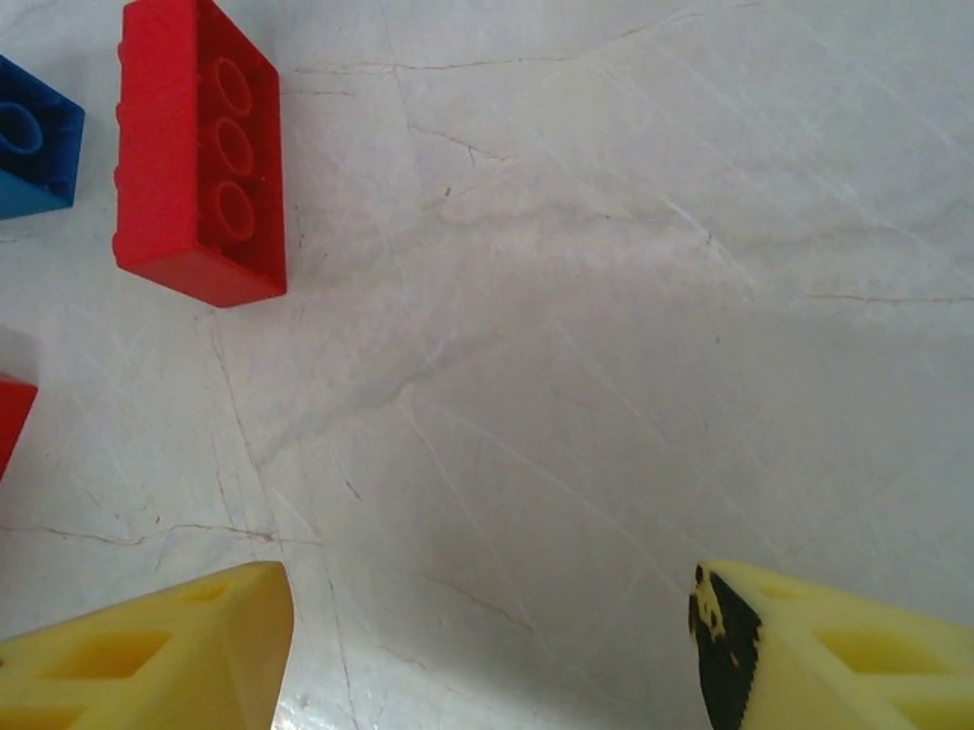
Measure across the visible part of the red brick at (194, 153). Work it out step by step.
Real span ≈ 3.7 cm
Edge pixels: (119, 153), (280, 153)
Span in the image = 280 - 119 = 161 px
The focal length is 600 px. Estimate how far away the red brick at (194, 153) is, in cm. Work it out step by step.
Distance = focal length × real span / span in the image = 600 × 3.7 / 161 = 13.8 cm
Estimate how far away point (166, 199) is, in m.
0.12
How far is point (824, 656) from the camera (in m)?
0.06
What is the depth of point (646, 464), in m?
0.12
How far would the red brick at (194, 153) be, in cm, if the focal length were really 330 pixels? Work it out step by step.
Distance = focal length × real span / span in the image = 330 × 3.7 / 161 = 7.6 cm
